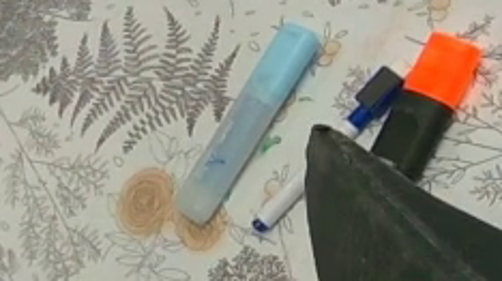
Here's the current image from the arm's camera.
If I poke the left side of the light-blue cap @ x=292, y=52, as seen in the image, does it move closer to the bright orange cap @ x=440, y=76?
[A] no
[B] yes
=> B
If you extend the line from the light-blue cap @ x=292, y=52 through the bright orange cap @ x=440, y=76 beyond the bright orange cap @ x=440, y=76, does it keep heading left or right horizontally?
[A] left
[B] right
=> B
